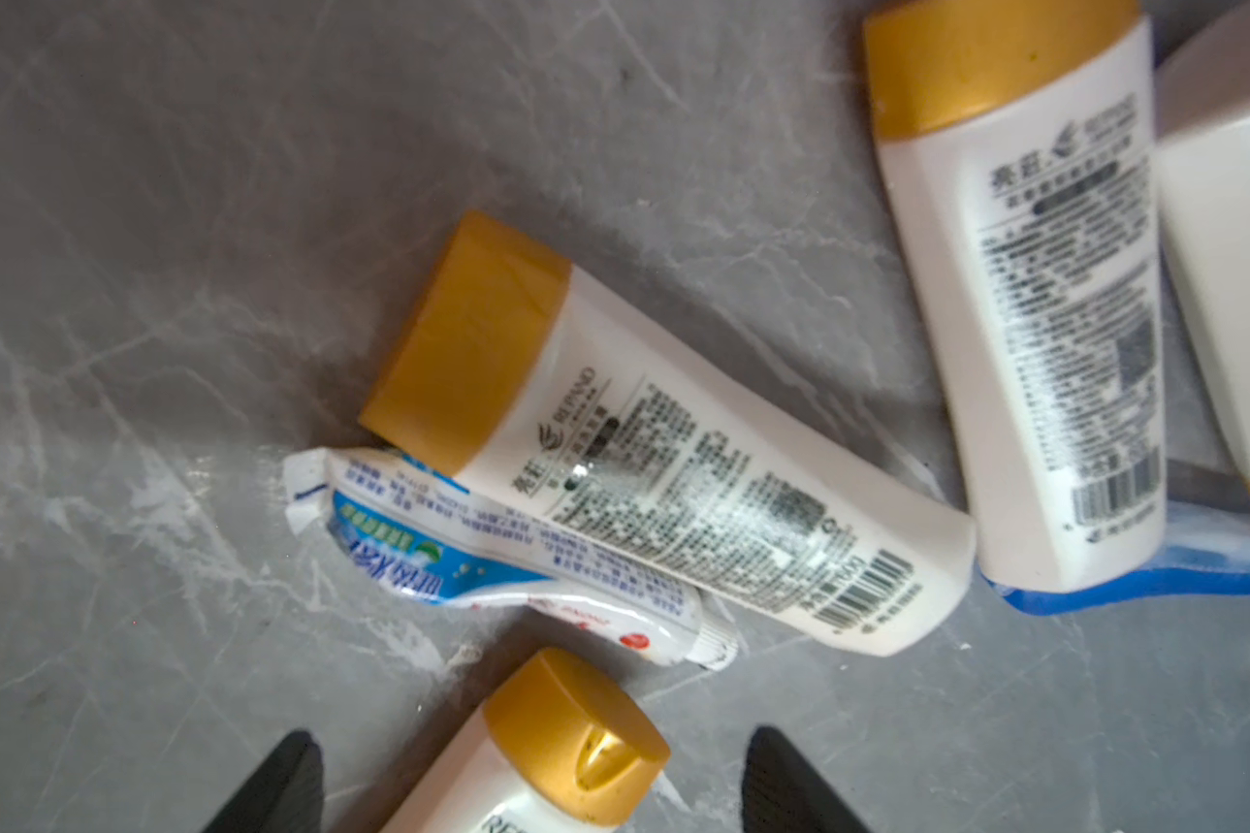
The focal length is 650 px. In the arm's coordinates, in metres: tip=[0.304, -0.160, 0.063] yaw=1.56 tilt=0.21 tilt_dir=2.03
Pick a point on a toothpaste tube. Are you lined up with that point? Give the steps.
Toothpaste tube: pixel (451, 549)
Going straight down, the gripper lands at: (507, 622)
Gap right in the picture ≈ -0.009 m
Gap up in the picture ≈ 0.014 m
Picture right, in the arm's axes = (cos(yaw), sin(yaw)) = (cos(1.56), sin(1.56)) = (0.011, 1.000)
Picture up, in the arm's axes = (-sin(yaw), cos(yaw)) = (-1.000, 0.011)
Move = gap right × picture right + gap up × picture up = -0.009 × (0.011, 1.000) + 0.014 × (-1.000, 0.011) = (-0.014, -0.009) m
Target = tip + move = (0.304, -0.160) + (-0.014, -0.009) = (0.290, -0.169) m
Length of the move = √((-0.014)² + (-0.009)²) = 0.017 m
Lined up (within 0.02 m)? 0.017 < 0.02, so yes
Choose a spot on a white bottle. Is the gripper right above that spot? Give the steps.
White bottle: pixel (1007, 48)
Going straight down, the gripper lands at: (507, 622)
Gap right in the picture ≈ 0.075 m
Gap up in the picture ≈ 0.091 m
Picture right, in the arm's axes = (cos(yaw), sin(yaw)) = (cos(1.56), sin(1.56)) = (0.011, 1.000)
Picture up, in the arm's axes = (-sin(yaw), cos(yaw)) = (-1.000, 0.011)
Move = gap right × picture right + gap up × picture up = 0.075 × (0.011, 1.000) + 0.091 × (-1.000, 0.011) = (-0.090, 0.076) m
Target = tip + move = (0.304, -0.160) + (-0.090, 0.076) = (0.214, -0.084) m
Length of the move = √((-0.090)² + 0.076²) = 0.118 m
Lined up (within 0.02 m)? 0.118 ≥ 0.02, so no
